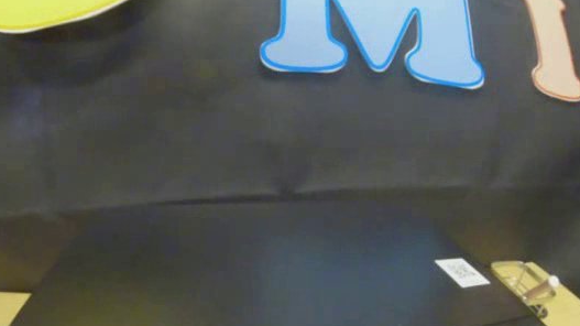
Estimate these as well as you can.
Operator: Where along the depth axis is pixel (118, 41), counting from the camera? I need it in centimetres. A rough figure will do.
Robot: 37 centimetres
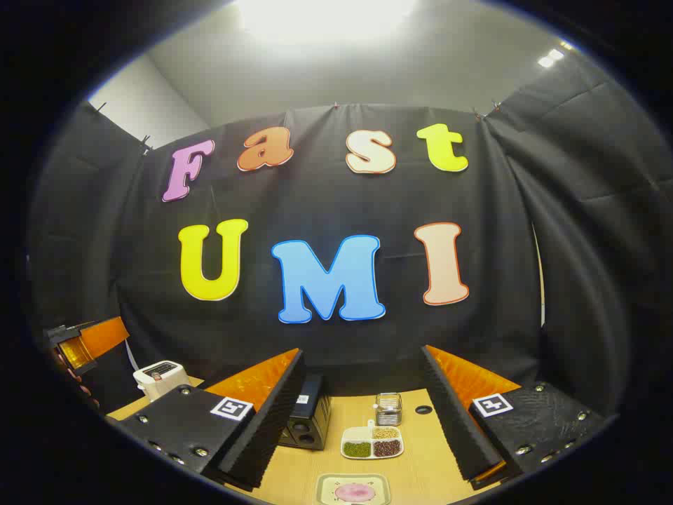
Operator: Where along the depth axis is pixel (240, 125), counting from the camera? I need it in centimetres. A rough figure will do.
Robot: 84 centimetres
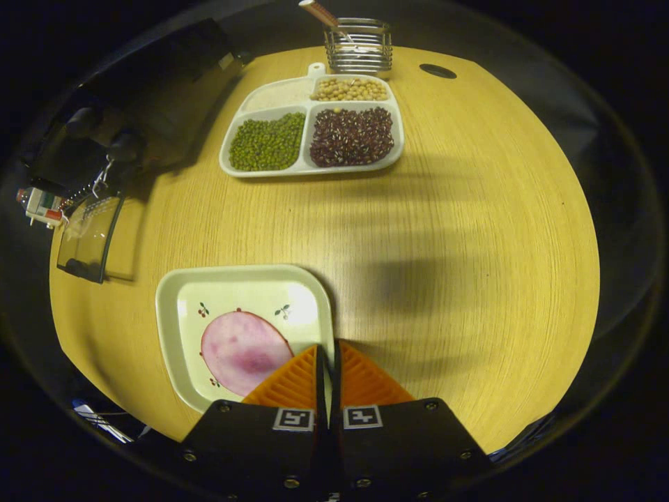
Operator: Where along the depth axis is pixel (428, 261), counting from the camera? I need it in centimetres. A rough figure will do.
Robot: 14 centimetres
